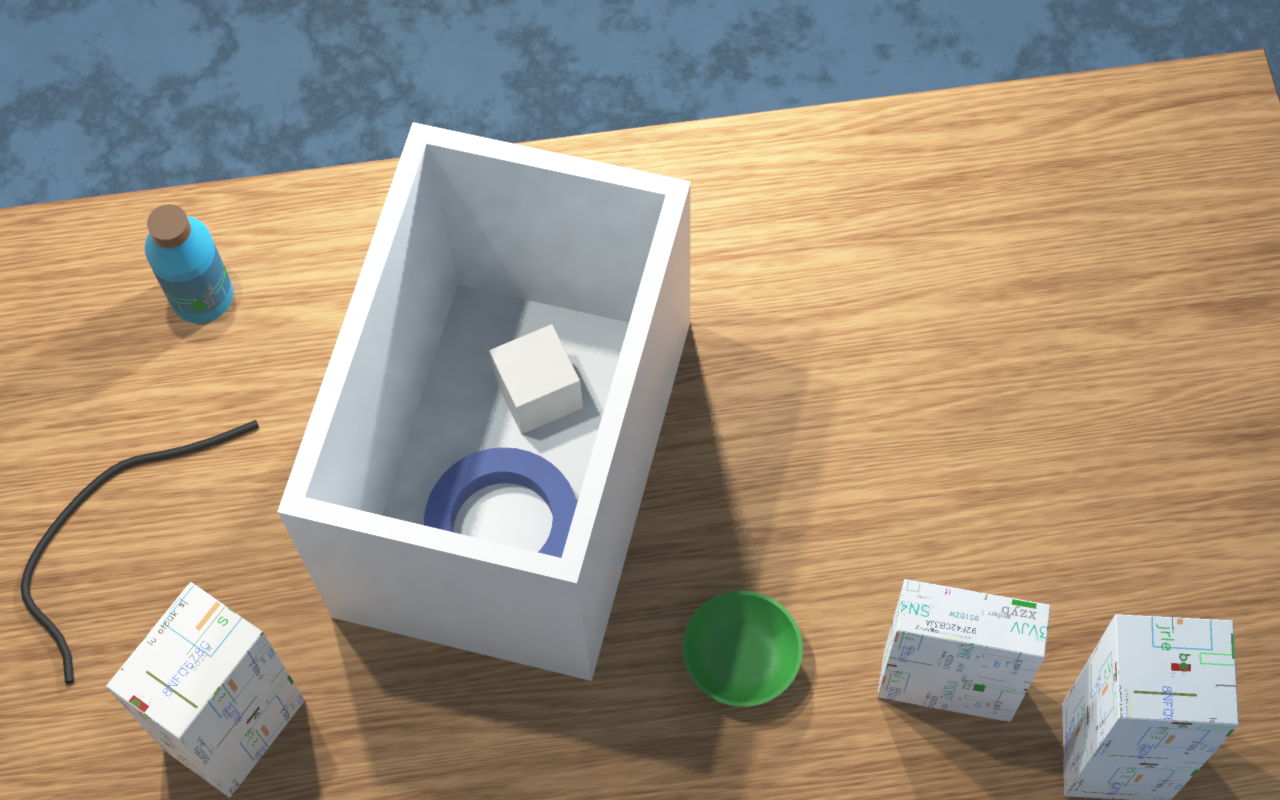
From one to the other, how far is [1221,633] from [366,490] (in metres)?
0.60

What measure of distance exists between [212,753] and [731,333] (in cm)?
51.4

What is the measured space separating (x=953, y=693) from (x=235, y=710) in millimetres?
497

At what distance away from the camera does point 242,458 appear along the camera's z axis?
1.61 m

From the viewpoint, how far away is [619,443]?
138.5 cm

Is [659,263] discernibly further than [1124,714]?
Yes

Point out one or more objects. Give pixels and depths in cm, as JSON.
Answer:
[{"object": "box", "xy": [208, 689], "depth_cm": 136.4}]

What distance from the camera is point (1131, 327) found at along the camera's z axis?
64.43 inches

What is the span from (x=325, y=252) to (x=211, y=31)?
1120 mm

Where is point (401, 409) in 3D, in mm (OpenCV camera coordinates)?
(-178, 7, 1568)

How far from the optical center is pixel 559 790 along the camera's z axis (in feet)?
4.92

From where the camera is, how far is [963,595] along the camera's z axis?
1.38 m

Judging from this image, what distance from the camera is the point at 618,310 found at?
5.346ft

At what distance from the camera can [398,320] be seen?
1499 mm

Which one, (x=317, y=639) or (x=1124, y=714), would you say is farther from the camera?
(x=317, y=639)

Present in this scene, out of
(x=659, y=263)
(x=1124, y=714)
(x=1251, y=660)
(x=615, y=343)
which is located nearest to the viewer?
(x=1124, y=714)

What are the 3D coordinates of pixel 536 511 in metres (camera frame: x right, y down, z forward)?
(-0.078, 0.084, 1.582)

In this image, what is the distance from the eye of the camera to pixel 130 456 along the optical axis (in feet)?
5.29
